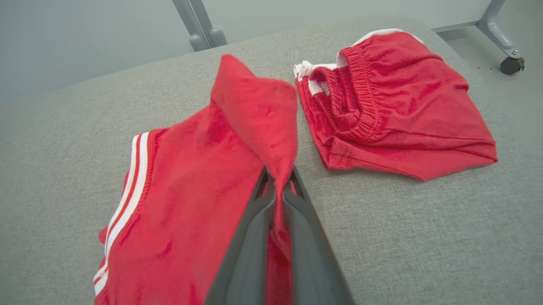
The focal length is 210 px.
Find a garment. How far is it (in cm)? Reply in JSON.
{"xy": [396, 123], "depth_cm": 17.7}
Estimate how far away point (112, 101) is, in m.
0.306
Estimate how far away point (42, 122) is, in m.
0.316
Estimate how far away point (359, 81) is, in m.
0.208
